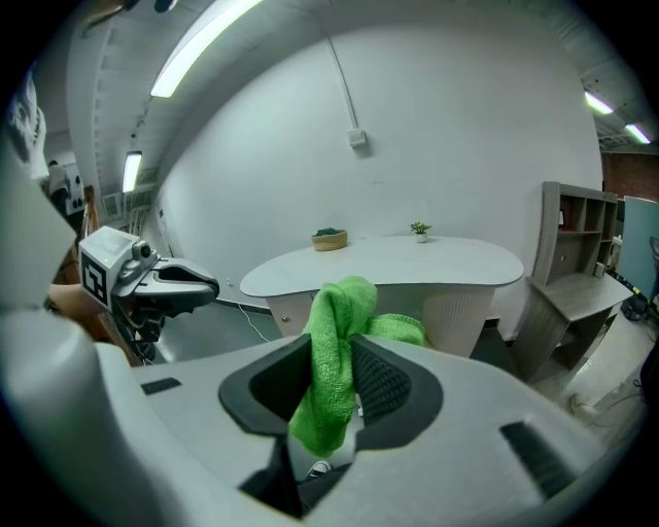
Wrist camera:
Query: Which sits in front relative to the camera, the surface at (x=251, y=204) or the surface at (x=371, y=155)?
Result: the surface at (x=371, y=155)
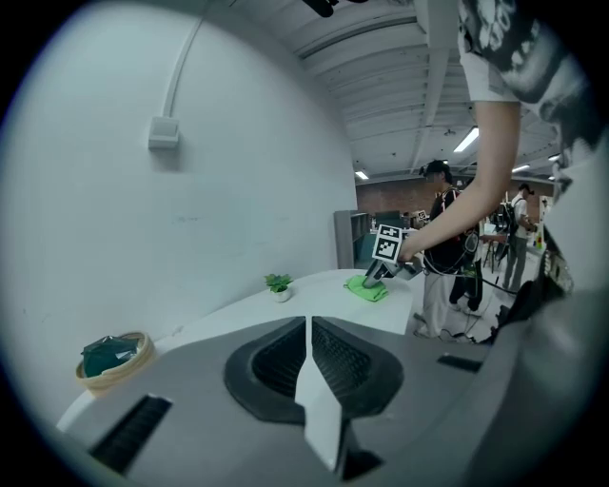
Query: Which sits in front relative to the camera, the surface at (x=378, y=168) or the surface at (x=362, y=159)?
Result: the surface at (x=362, y=159)
